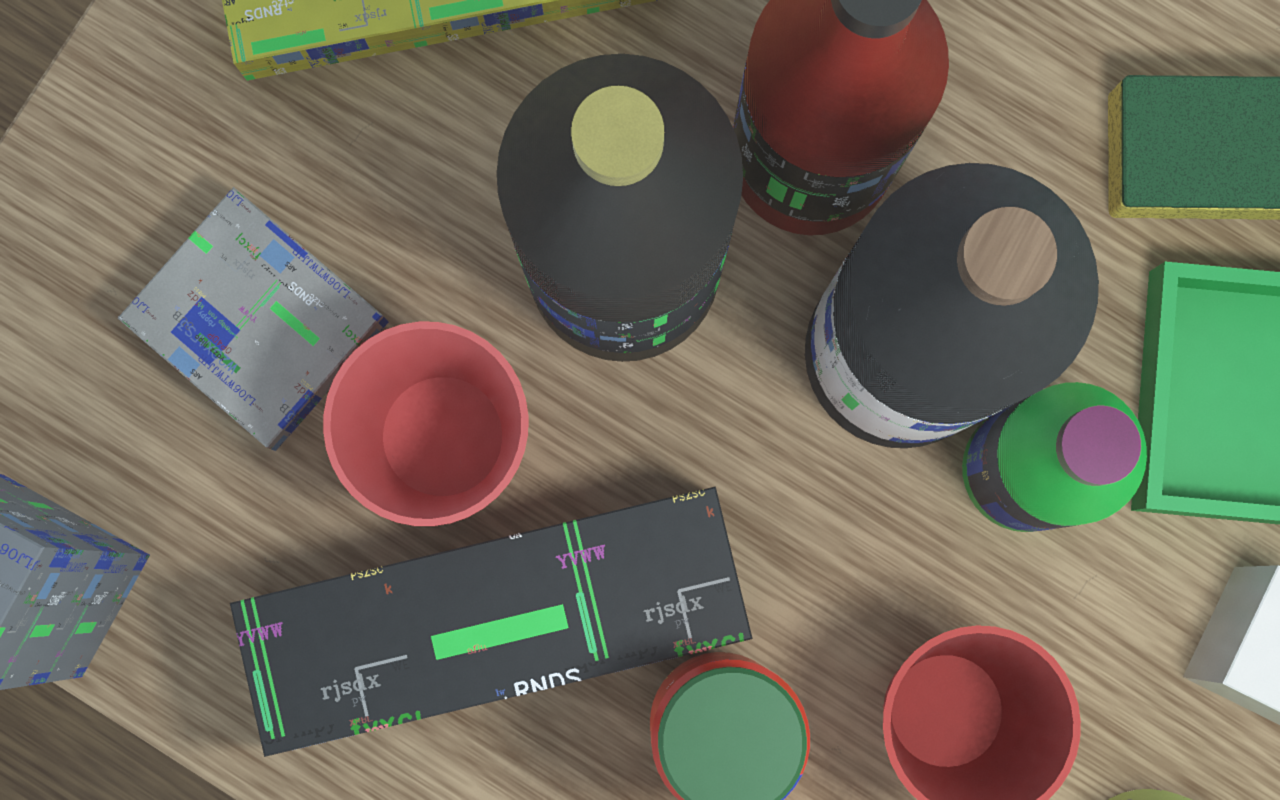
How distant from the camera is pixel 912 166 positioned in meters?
1.061

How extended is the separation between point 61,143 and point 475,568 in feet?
0.933

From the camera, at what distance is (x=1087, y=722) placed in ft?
3.415

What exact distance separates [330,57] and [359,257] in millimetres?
92

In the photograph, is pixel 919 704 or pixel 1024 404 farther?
pixel 919 704

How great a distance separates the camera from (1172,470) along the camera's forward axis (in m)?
1.047

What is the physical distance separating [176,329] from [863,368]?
33.3 centimetres

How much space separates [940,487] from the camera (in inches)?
41.32

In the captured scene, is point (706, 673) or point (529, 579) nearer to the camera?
point (706, 673)

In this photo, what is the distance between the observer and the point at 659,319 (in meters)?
0.911

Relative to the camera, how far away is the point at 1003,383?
0.807 meters

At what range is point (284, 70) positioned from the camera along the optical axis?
1059 millimetres

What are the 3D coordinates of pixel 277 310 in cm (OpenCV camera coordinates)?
(-16.1, -4.0, 102.8)

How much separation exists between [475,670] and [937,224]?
30.8 cm

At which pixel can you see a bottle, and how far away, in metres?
[621, 202], 0.776 metres

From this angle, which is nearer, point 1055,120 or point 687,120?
point 687,120

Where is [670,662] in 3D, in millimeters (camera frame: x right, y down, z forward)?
(14, 118, 1043)

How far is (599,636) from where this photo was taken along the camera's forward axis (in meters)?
0.976

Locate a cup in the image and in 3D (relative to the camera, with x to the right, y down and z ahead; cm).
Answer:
(425, 423), at (-9.7, 1.1, 104.8)
